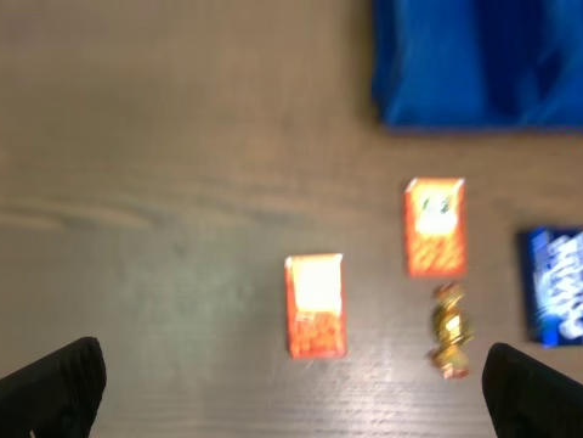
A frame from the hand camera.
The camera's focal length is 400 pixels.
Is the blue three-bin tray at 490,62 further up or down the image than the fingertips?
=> up
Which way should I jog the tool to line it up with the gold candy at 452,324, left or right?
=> right
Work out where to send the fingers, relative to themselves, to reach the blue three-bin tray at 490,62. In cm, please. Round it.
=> 13 right, 5 up and 24 forward
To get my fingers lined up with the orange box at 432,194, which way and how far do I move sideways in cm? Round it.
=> 9 right
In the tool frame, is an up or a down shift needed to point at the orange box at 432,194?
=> down
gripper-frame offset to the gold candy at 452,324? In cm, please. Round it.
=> 11 right, 11 down and 15 forward
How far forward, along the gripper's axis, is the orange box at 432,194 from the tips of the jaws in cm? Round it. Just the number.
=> 19
